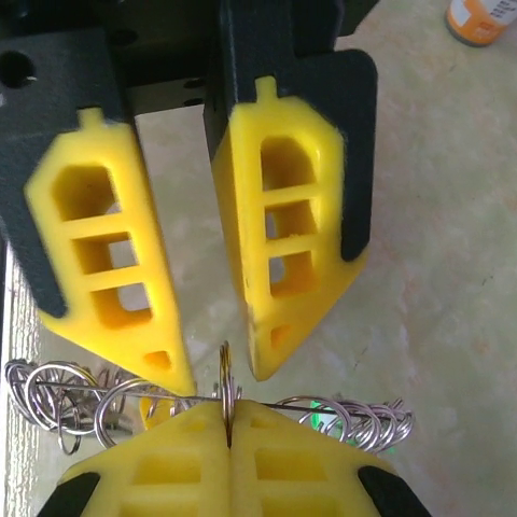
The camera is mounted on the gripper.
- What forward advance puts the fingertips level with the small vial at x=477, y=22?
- 0.335 m.
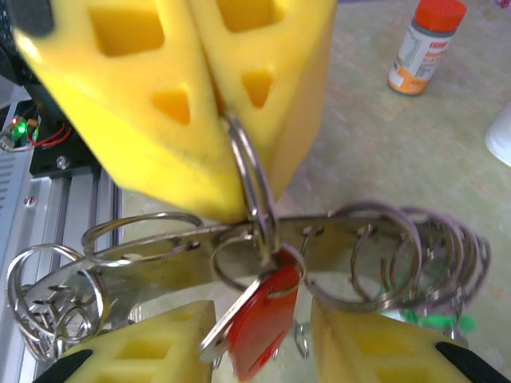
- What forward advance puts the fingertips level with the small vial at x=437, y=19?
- 0.325 m.
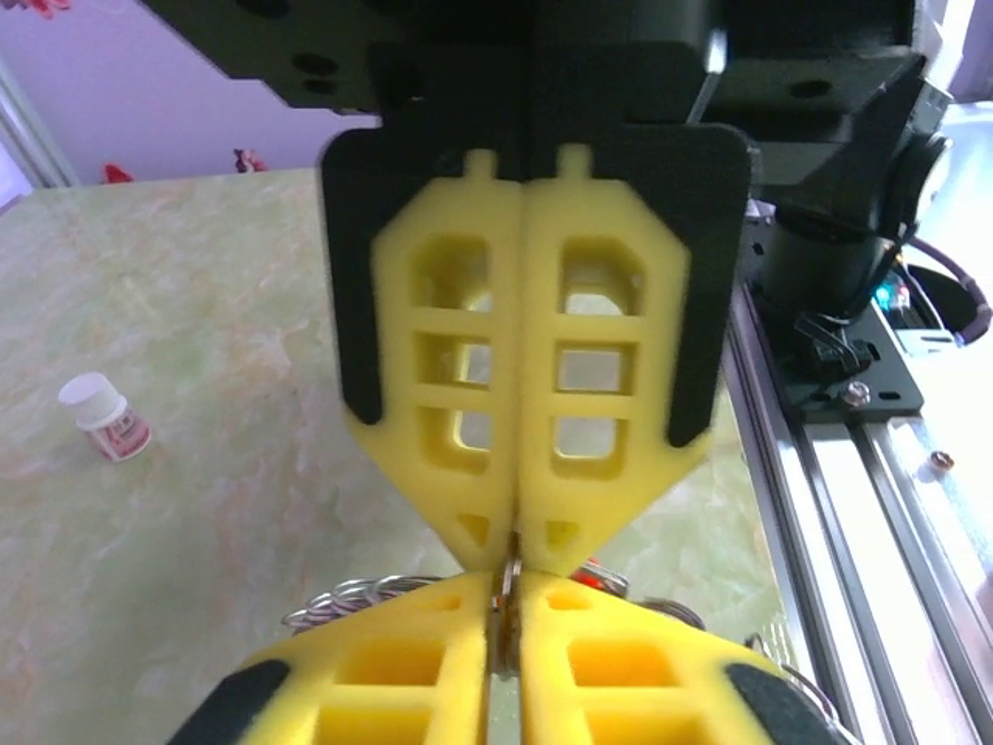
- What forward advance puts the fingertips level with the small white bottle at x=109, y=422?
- 0.217 m.
